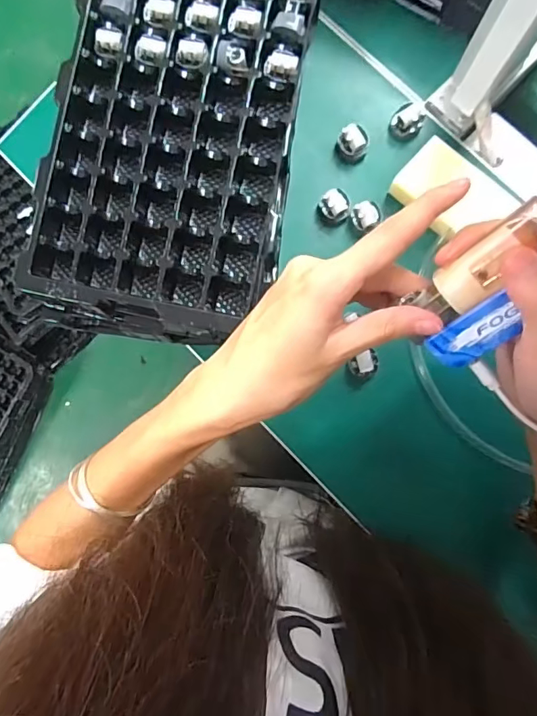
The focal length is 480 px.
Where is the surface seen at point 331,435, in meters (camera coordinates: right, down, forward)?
(0.056, 0.071, 0.444)

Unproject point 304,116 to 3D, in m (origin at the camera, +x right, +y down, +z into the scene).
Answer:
(0.031, -0.220, 0.447)

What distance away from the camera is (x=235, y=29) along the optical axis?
40.0cm

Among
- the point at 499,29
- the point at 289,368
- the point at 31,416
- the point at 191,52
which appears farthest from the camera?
the point at 31,416

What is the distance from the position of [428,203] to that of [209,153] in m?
0.224

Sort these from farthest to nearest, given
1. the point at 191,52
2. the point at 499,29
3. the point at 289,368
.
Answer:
the point at 191,52 > the point at 499,29 > the point at 289,368

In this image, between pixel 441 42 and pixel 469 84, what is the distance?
0.231ft

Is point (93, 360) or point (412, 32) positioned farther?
point (93, 360)

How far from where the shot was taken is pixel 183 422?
0.890 ft

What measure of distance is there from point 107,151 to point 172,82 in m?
0.079

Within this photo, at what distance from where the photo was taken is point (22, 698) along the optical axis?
188 millimetres

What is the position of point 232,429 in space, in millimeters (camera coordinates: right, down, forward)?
(-20, 39, 260)

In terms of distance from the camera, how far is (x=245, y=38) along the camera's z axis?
398mm

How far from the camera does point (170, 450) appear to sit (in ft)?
0.906

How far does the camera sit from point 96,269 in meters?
0.415

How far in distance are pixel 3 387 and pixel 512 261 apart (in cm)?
111.3

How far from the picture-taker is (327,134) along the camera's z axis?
0.447 meters

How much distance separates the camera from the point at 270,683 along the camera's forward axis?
22.6 centimetres

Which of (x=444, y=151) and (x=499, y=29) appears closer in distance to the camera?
(x=499, y=29)

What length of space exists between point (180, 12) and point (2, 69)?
4.039 ft

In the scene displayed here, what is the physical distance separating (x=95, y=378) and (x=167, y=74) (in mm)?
938

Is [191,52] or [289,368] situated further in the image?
[191,52]

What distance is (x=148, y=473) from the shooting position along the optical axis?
0.286m
